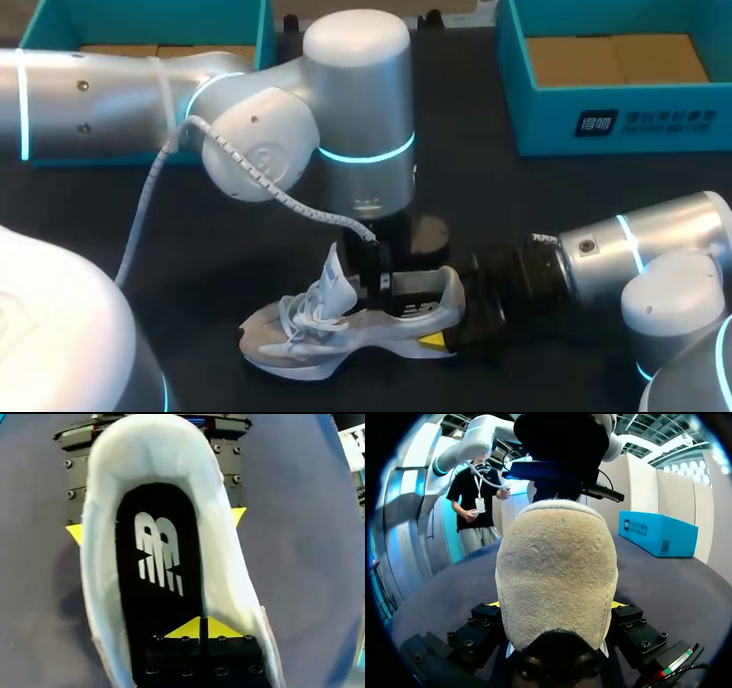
the black insole at (158, 552) observed depth: 125 mm
lens-to-point at (338, 422) distance: 1095 mm
real distance the black insole at (158, 552) to the point at (76, 646): 134 mm
distance camera to the point at (310, 475): 194 mm
